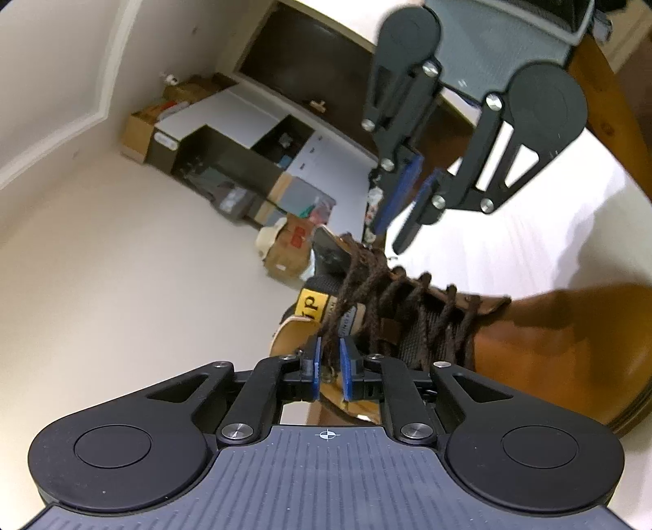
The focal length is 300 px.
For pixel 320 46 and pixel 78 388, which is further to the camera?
pixel 320 46

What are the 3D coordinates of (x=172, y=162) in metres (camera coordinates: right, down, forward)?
(-1.315, -0.930, 2.301)

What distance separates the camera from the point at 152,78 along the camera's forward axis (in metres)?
2.12

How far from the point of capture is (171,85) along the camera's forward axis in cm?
243.9

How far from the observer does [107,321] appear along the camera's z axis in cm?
147.5

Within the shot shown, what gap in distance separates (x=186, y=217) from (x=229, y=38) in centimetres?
257.3

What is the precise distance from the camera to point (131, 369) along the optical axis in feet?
4.66

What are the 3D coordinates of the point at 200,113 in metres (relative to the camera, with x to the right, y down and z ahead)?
(-1.202, -1.523, 2.529)

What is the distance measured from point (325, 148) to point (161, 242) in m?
2.23

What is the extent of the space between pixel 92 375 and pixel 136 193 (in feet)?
4.87

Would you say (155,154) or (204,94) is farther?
(204,94)

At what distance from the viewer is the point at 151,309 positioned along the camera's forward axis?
1709 millimetres

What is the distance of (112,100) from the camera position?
5.828 ft

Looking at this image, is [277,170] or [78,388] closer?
[78,388]

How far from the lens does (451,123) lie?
253.0cm

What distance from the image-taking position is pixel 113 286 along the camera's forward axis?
1.61 m

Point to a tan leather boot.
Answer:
[562,346]

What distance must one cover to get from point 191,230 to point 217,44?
2.46m

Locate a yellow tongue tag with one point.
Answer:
[312,303]
